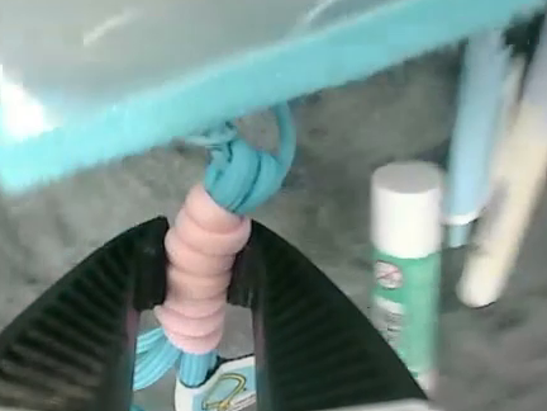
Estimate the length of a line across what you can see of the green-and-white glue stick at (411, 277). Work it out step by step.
Real size ≈ 2.2 cm
Edges: (374, 277), (440, 277)
Apparent size = 440 - 374 = 66 px
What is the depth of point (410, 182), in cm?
16.5
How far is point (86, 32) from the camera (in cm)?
15.3
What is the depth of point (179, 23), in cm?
15.2
